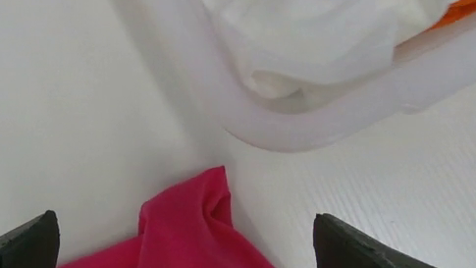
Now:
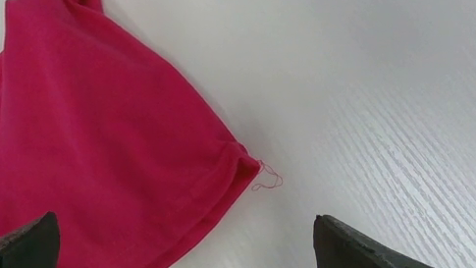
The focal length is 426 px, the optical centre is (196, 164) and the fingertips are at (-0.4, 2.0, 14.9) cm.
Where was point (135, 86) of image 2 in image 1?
out of view
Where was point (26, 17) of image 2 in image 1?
[163, 225]
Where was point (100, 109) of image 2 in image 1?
out of view
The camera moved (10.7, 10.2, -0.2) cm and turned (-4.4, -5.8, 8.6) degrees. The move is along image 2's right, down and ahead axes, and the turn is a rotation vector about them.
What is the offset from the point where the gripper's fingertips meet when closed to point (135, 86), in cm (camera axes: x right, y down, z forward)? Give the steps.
Same point in image 1: out of view, so can't triangulate
Depth by eye ≈ 23.7 cm
Right of the camera = (x - centre x) · depth / focal length = (135 - 196) · 23.7 / 426 = -3.4 cm
Down from the camera = (y - centre y) · depth / focal length = (86 - 164) · 23.7 / 426 = -4.3 cm
From the fingertips = (right, down, depth) - fingertips = (-3.4, -4.3, 23.7) - (-0.4, 2.0, 14.9) = (-3.0, -6.3, 8.8) cm
Would closing now pinch that exact spot? no
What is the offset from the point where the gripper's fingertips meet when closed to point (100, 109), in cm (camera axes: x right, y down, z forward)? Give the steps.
Same point in image 1: out of view, so can't triangulate
Depth by eye ≈ 23.4 cm
Right of the camera = (x - centre x) · depth / focal length = (100 - 196) · 23.4 / 426 = -5.3 cm
Down from the camera = (y - centre y) · depth / focal length = (109 - 164) · 23.4 / 426 = -3.0 cm
From the fingertips = (right, down, depth) - fingertips = (-5.3, -3.0, 23.4) - (-0.4, 2.0, 14.9) = (-4.9, -5.0, 8.5) cm
Would closing now pinch that exact spot? no
